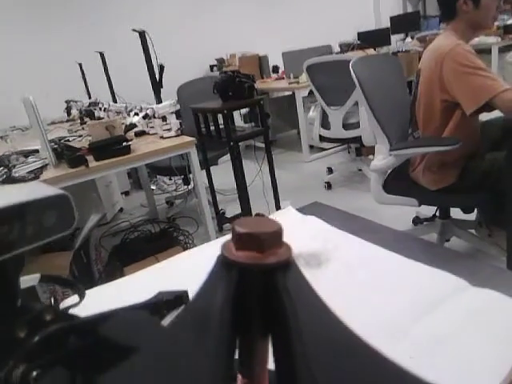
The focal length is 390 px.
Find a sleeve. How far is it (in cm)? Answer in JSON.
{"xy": [472, 84], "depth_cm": 137.1}
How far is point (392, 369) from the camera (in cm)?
6.5
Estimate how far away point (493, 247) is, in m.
1.738
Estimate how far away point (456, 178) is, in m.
1.559
